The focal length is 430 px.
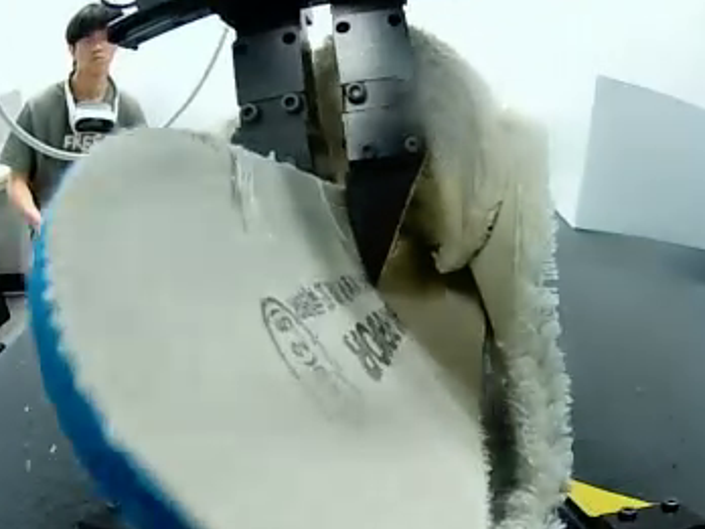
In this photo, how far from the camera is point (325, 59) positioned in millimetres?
122

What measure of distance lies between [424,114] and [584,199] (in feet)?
0.964

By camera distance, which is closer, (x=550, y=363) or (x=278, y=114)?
(x=550, y=363)

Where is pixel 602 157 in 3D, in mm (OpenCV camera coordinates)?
(211, -102, 319)

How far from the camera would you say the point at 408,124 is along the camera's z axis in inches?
4.31

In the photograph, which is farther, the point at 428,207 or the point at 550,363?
the point at 428,207

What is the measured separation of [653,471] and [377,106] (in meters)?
0.150

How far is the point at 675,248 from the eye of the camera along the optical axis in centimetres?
32.2

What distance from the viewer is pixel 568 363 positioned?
0.171m

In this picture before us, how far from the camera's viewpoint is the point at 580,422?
137mm

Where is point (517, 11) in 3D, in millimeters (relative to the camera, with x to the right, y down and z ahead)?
(545, -932, 1255)

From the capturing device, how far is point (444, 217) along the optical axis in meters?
0.111

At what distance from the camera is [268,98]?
0.114 meters

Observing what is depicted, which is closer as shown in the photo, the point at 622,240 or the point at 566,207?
the point at 622,240

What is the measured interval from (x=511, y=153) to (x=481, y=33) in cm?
151.2

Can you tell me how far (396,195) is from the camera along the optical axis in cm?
11.2

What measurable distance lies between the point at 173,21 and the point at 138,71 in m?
1.626

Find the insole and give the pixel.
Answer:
[258,410]
